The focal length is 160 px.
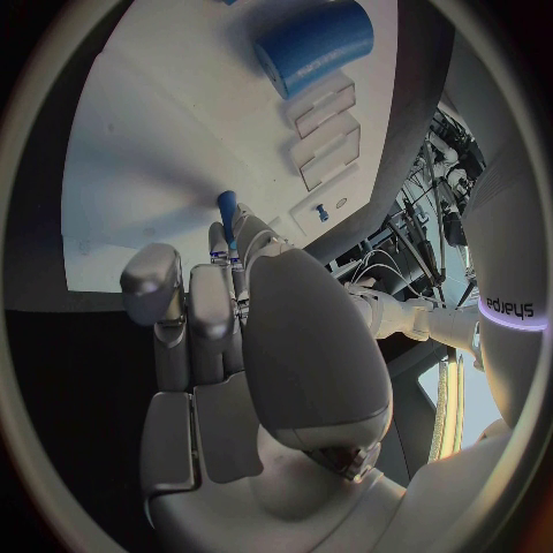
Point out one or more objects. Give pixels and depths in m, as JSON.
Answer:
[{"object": "small blue peg", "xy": [226, 213], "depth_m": 0.122}]

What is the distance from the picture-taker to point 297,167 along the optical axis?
12.7 centimetres

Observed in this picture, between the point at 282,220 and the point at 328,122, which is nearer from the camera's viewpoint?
the point at 328,122

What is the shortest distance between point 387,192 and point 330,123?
0.334m

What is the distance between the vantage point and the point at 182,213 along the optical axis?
128 millimetres

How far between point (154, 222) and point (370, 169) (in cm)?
29.2

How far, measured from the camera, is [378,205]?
362 mm

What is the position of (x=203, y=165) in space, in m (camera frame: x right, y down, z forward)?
(-0.054, -0.069, 0.103)

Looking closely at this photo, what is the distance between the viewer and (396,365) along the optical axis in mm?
2432

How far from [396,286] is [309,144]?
5.309 ft

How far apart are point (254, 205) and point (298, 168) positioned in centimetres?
6.5

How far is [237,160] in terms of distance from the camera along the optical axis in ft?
0.375

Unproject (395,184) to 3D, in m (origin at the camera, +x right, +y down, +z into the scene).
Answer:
(0.306, -0.181, 0.291)

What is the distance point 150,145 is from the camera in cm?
6.8

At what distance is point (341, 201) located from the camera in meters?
0.234

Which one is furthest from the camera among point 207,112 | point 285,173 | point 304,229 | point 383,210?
point 383,210

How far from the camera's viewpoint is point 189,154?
0.090 m

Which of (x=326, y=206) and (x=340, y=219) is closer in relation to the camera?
(x=326, y=206)
